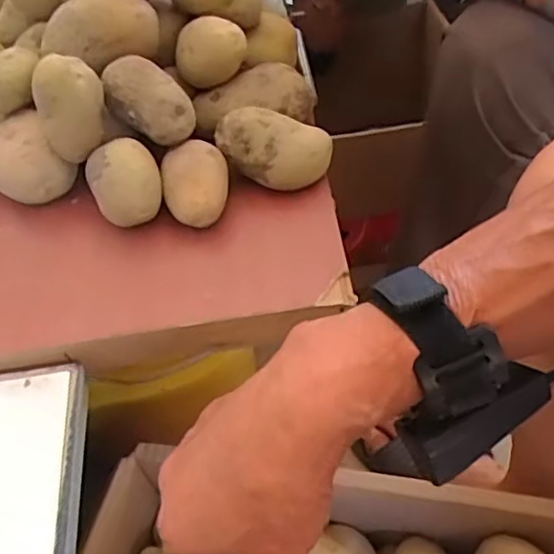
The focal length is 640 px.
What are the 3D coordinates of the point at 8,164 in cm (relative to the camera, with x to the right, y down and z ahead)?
(-19.4, -8.1, 45.9)

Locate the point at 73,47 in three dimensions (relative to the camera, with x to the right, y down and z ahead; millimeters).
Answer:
(-147, -166, 459)

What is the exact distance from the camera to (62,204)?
0.481 meters

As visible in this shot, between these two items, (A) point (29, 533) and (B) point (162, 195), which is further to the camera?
(B) point (162, 195)

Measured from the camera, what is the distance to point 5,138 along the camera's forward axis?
461 millimetres

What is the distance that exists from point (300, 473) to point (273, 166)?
0.816ft

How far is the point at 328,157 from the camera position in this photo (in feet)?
1.517

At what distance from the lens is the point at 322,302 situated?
1.340ft

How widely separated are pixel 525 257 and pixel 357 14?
1.996 feet

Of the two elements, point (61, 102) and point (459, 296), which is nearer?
point (459, 296)

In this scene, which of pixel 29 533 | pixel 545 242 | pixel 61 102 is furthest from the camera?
pixel 61 102

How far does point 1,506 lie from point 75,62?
0.924 feet

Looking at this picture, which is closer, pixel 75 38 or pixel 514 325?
pixel 514 325

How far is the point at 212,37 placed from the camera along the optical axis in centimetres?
45.9

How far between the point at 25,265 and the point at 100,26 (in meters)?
0.180

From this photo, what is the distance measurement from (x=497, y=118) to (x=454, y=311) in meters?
0.301

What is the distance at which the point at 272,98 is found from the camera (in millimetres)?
479

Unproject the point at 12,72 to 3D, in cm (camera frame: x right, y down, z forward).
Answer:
(-18.9, -14.6, 45.3)

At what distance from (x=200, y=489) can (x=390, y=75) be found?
2.359 ft

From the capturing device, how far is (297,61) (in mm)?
530

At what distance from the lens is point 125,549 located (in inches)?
20.67

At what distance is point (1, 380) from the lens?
409 mm

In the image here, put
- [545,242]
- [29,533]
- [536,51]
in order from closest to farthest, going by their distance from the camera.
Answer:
1. [545,242]
2. [29,533]
3. [536,51]
